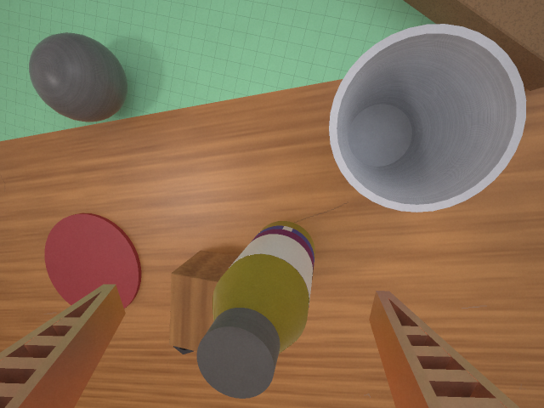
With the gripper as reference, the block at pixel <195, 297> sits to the left.
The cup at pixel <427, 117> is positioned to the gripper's right.
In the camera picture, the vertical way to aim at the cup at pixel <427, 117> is up.
